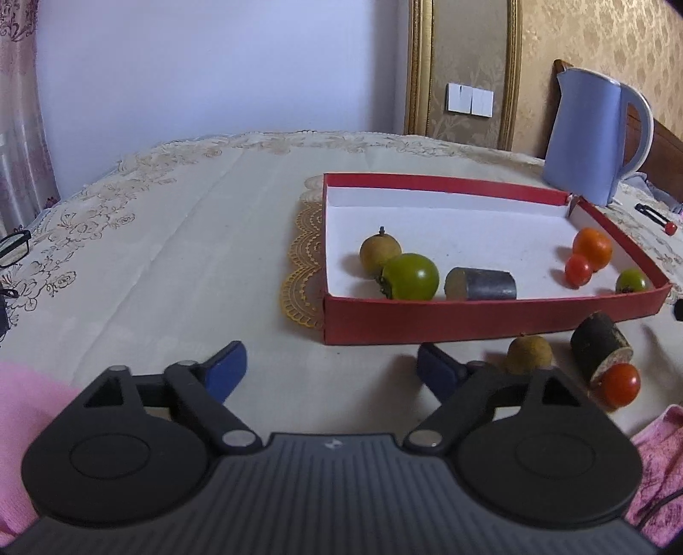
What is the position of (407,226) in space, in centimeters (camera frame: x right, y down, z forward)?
(6.8, -3.9, 28.3)

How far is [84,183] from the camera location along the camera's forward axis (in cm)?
83.6

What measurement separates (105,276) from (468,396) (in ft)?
0.887

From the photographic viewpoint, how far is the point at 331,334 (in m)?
0.166

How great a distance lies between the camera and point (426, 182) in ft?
1.013

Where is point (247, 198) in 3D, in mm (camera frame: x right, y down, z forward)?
(-96, -80, 343)

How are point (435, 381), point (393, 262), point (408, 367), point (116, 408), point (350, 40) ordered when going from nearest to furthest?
point (116, 408)
point (435, 381)
point (408, 367)
point (393, 262)
point (350, 40)

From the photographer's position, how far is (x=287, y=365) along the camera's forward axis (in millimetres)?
159

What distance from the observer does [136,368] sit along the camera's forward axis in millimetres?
148

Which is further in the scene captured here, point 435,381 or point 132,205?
point 132,205

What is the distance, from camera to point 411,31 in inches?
27.37

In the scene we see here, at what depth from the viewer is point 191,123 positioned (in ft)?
2.713

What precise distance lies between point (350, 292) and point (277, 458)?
15.5 centimetres

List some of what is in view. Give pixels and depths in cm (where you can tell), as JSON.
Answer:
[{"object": "red box", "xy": [491, 325], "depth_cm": 16.2}, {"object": "brown longan", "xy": [378, 252], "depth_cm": 20.9}, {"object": "small green fruit", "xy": [631, 281]}, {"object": "red cherry tomato", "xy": [579, 270], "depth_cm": 20.6}]

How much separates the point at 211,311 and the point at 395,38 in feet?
3.204

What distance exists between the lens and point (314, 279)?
222 millimetres

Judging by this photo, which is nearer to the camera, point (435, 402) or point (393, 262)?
point (435, 402)

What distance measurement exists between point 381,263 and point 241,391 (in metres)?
0.119
